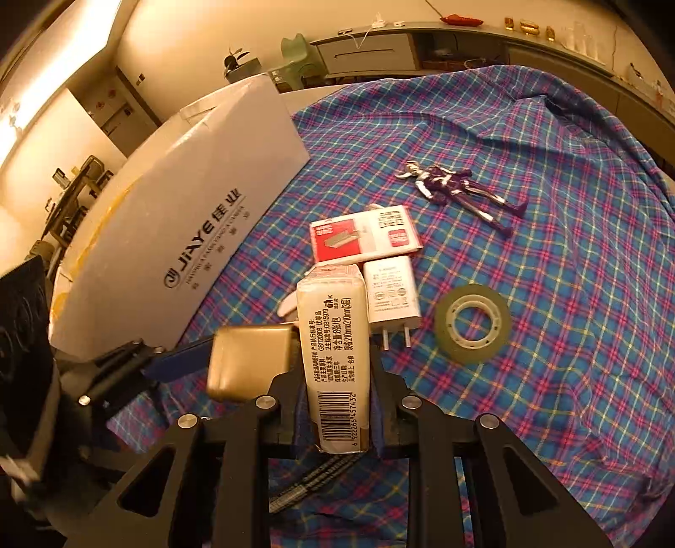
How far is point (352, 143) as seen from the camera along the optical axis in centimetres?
26.9

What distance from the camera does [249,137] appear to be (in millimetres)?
206

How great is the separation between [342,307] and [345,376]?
25 millimetres

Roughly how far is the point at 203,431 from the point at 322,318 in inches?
2.13

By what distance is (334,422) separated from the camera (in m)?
0.090

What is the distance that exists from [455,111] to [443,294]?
0.842 ft

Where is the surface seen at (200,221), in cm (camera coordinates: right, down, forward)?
(-12.2, -5.7, 20.4)

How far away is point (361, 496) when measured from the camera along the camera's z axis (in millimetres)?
113

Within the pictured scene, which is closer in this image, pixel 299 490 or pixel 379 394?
pixel 379 394

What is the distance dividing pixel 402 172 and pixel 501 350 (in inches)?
6.90

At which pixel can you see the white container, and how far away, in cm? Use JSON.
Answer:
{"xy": [177, 219], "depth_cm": 18.3}

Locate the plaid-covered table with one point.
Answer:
(570, 317)

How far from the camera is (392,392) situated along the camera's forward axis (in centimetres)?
8.2

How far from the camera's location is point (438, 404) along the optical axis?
0.128 meters

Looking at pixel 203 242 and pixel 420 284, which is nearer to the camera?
pixel 420 284

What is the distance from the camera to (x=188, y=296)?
0.221 m

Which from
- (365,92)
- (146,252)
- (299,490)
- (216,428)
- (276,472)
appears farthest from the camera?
(365,92)

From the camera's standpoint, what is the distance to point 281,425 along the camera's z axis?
69mm

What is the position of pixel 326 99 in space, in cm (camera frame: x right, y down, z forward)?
(-1.6, -26.4, 29.9)
